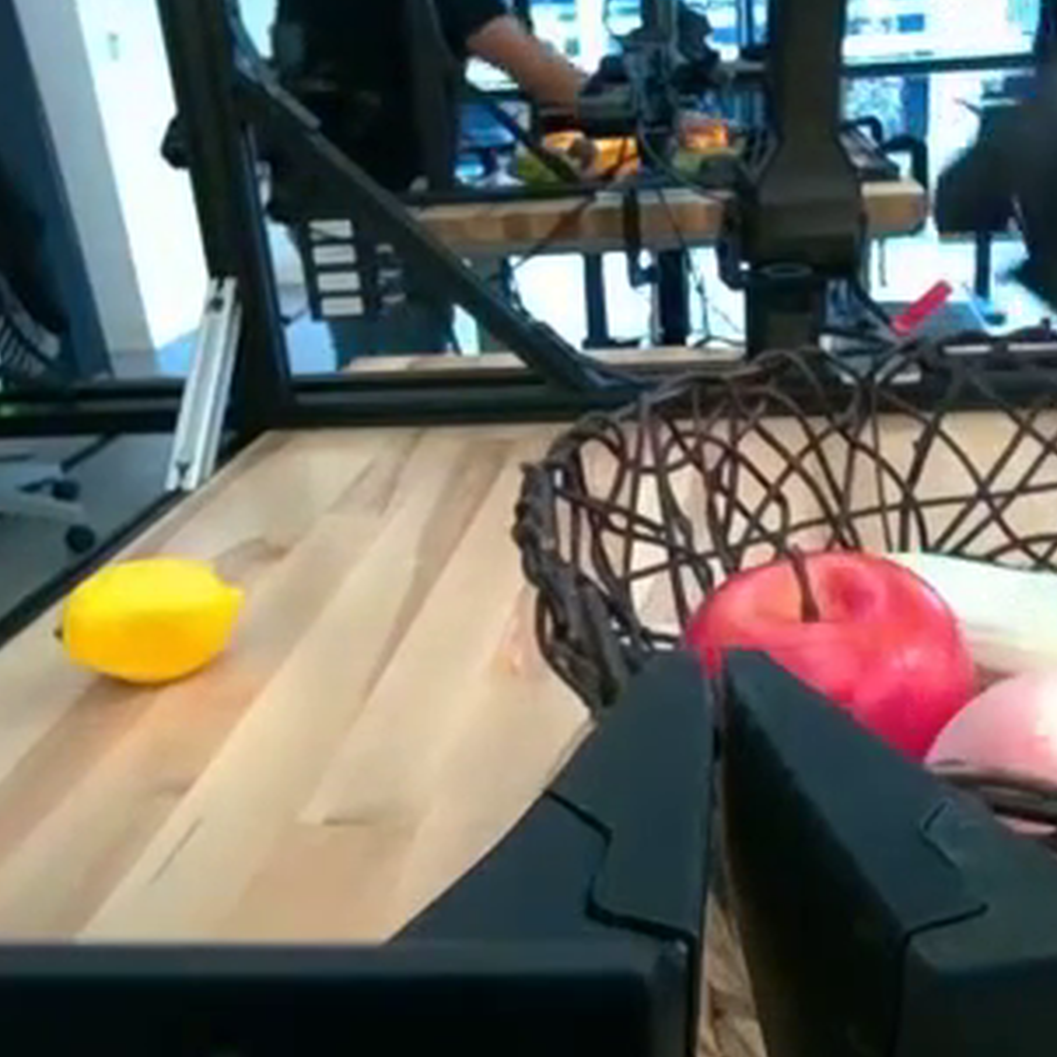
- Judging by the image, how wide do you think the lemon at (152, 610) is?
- 65 mm, roughly.
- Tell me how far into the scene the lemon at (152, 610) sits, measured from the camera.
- About 462 mm from the camera.
